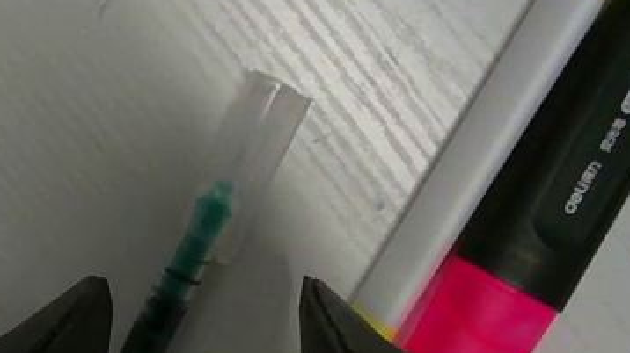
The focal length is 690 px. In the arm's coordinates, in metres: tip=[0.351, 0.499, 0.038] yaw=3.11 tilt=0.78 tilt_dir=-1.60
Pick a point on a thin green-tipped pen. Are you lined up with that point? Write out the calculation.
Thin green-tipped pen: pixel (178, 281)
Spot straight below the gripper: (206, 284)
Error right in the image ≈ -0.006 m
Error up in the image ≈ 0.001 m
Image right, in the arm's axes = (cos(yaw), sin(yaw)) = (cos(3.11), sin(3.11)) = (-1.000, 0.032)
Image up, in the arm's axes = (-sin(yaw), cos(yaw)) = (-0.032, -1.000)
Move = error right × image right + error up × image up = -0.006 × (-1.000, 0.032) + 0.001 × (-0.032, -1.000) = (0.006, -0.001) m
New position = tip + move = (0.351, 0.499) + (0.006, -0.001) = (0.357, 0.498) m
Length of the move = √(0.006² + (-0.001)²) = 0.006 m
Lined up (within 0.02 m)? 0.006 < 0.02, so yes
